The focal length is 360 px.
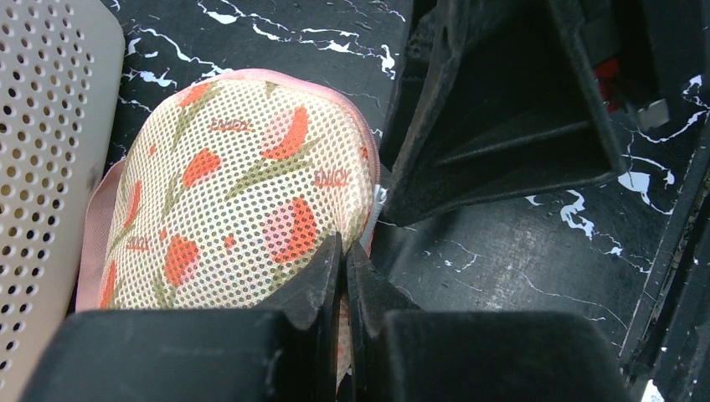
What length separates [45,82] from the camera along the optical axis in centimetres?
20.9

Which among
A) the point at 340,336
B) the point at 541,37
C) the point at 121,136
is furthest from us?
the point at 121,136

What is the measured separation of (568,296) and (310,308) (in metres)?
0.19

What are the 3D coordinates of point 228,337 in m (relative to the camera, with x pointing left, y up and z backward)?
(0.011, -0.012, -0.033)

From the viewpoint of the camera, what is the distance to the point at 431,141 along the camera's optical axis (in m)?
0.12

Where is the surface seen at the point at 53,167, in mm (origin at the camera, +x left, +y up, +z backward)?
(178, 22, -216)

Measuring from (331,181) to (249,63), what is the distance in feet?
0.55

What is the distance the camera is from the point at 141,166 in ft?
0.63

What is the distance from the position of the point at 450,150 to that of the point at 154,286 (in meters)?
0.14

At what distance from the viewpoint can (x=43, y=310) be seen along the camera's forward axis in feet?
0.70

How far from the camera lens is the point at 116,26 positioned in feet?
0.89

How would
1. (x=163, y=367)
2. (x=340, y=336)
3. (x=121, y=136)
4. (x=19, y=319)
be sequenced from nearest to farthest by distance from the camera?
(x=163, y=367) < (x=340, y=336) < (x=19, y=319) < (x=121, y=136)

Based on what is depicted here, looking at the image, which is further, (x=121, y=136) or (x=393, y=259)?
(x=121, y=136)

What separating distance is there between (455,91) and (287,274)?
0.308 ft

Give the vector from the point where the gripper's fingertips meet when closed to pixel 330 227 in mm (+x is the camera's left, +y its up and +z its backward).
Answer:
(6, 9, 0)

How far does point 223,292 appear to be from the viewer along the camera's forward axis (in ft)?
0.49

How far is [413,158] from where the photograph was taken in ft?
0.40

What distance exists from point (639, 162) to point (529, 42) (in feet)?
0.60

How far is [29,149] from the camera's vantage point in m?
0.20

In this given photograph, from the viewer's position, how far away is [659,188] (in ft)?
0.70

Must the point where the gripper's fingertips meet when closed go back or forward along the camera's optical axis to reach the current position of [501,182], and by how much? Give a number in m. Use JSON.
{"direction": "back", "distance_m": 0.024}

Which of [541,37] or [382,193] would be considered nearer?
[541,37]

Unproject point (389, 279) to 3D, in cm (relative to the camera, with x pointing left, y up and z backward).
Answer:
(-2.5, -4.6, -22.1)

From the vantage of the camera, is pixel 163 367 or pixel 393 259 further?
pixel 393 259

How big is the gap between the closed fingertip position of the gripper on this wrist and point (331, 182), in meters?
0.03

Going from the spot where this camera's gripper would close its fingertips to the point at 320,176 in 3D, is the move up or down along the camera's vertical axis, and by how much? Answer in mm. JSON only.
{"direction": "up", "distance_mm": 31}

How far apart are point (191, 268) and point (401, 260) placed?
12.1 cm
